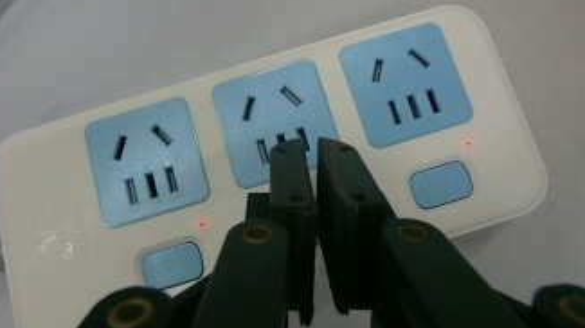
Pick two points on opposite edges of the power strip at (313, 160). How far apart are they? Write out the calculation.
Physical size ≈ 16.2 cm
Opposite edges: (6, 252), (515, 100)
Size in pixels = √((515 - 6)² + (252 - 100)²) = 531 px
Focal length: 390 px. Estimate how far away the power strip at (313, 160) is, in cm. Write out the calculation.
Distance from the camera = focal length × physical size / size in pixels = 390 × 16.2 / 531 = 11.9 cm
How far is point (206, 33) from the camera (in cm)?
15.9
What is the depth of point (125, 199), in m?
0.119
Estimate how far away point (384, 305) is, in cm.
6.6
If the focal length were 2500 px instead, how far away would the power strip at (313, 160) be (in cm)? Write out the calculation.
Distance from the camera = focal length × physical size / size in pixels = 2500 × 16.2 / 531 = 76.3 cm
